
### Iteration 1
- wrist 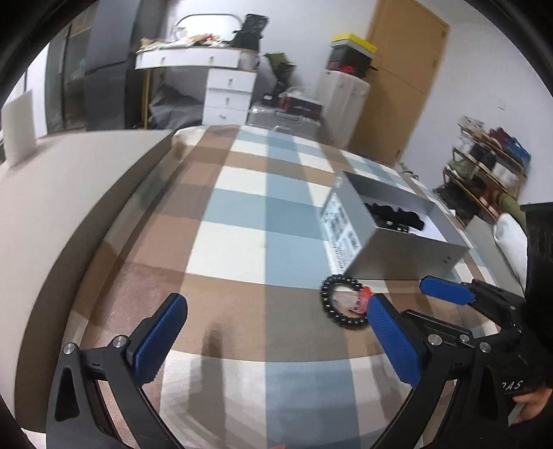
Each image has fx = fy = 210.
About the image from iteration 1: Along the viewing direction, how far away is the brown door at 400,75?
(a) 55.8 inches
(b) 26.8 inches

a

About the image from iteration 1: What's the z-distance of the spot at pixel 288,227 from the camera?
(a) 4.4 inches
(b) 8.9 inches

b


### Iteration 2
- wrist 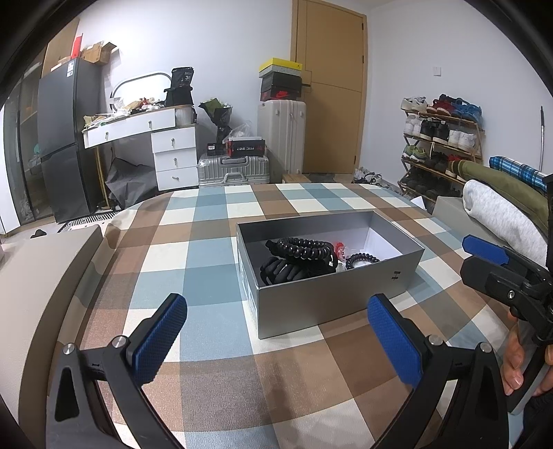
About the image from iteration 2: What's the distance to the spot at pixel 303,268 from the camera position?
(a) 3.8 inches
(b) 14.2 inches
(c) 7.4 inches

c

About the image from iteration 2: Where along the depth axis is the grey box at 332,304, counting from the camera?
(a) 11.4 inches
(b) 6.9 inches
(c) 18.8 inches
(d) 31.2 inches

b

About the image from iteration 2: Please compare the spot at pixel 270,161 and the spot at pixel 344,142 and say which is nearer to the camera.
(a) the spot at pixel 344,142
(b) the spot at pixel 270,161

b

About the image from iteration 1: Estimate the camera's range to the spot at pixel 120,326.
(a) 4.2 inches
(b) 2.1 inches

a

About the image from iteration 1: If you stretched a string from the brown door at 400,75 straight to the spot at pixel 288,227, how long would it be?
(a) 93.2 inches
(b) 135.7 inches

a

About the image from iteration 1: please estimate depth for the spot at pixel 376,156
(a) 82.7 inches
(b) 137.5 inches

a

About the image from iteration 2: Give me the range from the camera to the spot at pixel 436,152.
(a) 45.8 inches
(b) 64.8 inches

a

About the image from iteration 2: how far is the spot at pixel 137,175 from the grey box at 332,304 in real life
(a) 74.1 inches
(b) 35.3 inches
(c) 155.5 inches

a

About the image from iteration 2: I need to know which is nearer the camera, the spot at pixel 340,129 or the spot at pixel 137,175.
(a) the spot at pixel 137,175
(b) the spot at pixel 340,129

a

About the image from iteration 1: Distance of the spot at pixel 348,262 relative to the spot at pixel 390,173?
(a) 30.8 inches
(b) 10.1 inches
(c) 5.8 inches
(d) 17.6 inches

d

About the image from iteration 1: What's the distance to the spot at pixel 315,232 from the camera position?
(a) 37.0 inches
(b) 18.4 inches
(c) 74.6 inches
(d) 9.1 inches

d

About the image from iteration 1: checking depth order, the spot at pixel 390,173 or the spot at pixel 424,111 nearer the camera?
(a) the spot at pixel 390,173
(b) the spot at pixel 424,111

a

